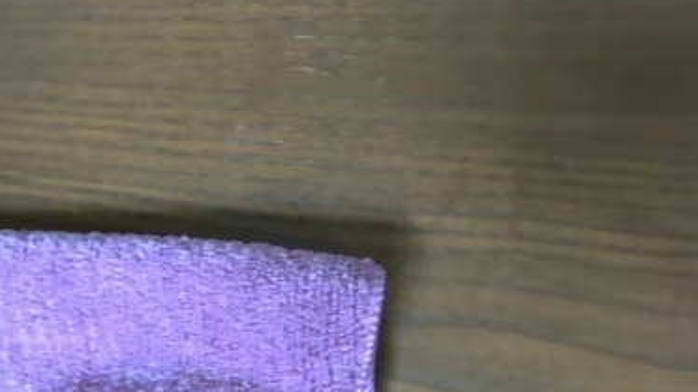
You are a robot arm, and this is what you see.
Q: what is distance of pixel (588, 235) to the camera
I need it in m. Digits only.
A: 0.213
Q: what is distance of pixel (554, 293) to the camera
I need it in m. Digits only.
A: 0.211
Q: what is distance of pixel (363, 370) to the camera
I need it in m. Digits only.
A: 0.198
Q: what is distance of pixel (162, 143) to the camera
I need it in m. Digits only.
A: 0.230
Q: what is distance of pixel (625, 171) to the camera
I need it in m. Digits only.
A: 0.215
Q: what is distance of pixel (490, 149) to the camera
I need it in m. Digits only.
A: 0.219
